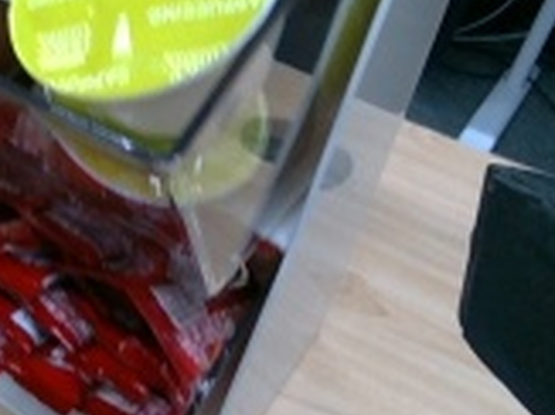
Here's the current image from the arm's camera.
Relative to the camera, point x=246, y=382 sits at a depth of 25.5 centimetres.
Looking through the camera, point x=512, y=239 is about 9.5 centimetres away.
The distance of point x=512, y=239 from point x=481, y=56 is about 199.9 centimetres.
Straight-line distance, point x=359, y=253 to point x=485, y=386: 8.9 centimetres.
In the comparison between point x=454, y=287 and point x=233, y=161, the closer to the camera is point x=233, y=161.
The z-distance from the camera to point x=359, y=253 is 41.7 centimetres.
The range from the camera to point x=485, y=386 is 36.9 centimetres.
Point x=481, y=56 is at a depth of 200.0 centimetres.
